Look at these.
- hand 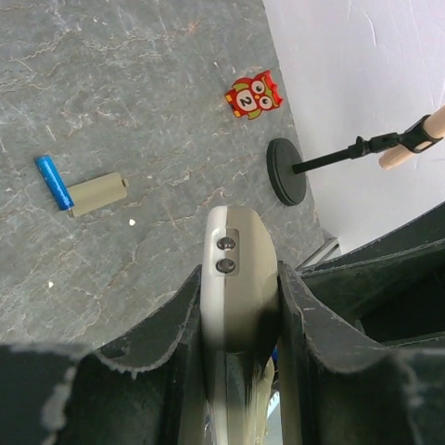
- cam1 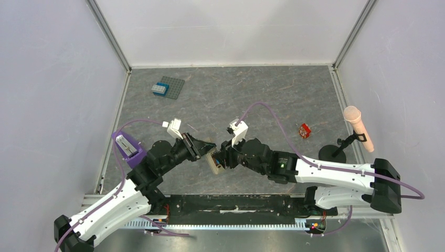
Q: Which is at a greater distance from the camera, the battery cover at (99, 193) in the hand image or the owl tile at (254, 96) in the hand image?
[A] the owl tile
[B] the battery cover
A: [A] the owl tile
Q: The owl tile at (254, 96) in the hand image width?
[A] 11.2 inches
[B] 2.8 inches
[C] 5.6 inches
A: [B] 2.8 inches
